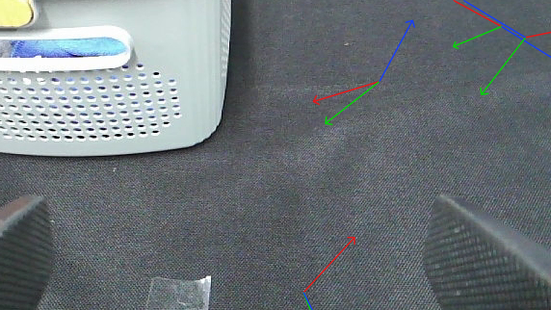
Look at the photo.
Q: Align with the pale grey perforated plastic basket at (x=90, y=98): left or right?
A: Hmm, left.
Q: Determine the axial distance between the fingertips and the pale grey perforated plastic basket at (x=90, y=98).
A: 23.9 cm more.
